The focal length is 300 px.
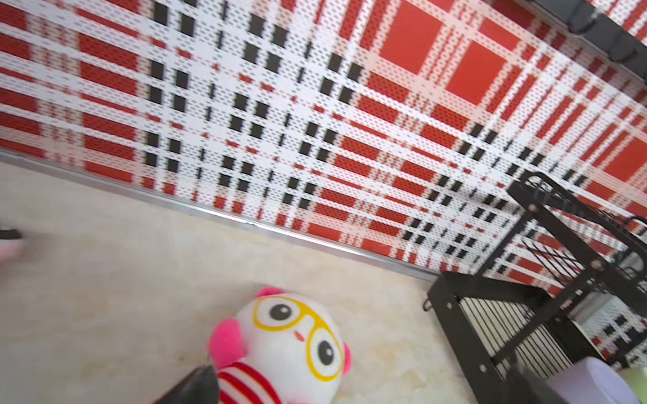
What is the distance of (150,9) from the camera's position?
0.408 metres

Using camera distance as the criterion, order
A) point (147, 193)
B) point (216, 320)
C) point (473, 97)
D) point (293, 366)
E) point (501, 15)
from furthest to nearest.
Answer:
point (147, 193) > point (473, 97) > point (501, 15) > point (216, 320) > point (293, 366)

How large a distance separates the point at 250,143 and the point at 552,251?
0.678 m

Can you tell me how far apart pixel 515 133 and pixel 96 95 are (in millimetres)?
642

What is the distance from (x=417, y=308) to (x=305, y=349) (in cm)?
28.3

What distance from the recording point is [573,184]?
539 millimetres

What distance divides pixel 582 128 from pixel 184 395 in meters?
0.645

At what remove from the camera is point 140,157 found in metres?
0.516

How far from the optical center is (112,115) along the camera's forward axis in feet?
1.572

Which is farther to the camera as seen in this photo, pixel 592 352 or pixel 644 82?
pixel 592 352

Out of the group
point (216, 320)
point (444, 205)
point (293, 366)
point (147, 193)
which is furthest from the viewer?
point (444, 205)

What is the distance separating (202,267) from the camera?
42.4cm

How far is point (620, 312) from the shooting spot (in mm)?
624

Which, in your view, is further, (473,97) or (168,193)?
(168,193)

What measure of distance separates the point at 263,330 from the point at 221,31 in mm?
354

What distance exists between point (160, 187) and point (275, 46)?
0.970ft

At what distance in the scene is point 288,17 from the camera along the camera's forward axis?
0.409 m

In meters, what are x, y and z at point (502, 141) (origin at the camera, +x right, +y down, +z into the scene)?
(0.314, -0.099, 0.498)

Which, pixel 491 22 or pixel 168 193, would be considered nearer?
pixel 491 22

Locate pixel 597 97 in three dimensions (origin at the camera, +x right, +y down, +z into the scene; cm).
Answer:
(44.6, -16.0, 44.6)

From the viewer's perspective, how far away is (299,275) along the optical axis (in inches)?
18.55

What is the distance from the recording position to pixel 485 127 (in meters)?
0.486

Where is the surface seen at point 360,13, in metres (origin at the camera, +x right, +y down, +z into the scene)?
(0.052, -0.233, 0.403)
